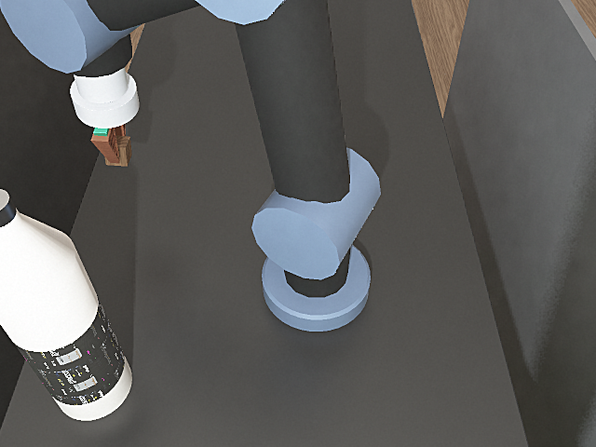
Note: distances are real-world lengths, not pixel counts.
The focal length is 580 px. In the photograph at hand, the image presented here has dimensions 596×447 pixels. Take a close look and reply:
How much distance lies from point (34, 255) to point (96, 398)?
0.219 meters

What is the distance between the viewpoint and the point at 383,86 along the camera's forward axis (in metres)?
1.083

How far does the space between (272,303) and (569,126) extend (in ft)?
1.845

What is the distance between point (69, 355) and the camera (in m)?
0.552

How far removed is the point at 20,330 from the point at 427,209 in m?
0.581

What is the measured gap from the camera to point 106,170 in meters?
0.931

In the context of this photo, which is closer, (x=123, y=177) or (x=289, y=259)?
(x=289, y=259)

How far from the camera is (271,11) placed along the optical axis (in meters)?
0.435

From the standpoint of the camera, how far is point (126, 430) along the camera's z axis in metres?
0.643

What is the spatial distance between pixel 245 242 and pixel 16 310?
382mm

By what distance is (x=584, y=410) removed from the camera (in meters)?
0.872

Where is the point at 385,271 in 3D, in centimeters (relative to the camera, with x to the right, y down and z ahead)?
(11.9, 6.6, 79.2)

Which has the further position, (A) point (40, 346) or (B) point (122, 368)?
(B) point (122, 368)

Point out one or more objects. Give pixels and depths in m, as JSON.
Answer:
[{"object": "bottle", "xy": [48, 307], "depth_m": 0.497}]

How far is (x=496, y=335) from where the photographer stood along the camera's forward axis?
28.49 inches

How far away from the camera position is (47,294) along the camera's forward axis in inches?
19.18

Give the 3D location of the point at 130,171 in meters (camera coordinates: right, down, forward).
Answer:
(-0.271, -0.084, 0.929)
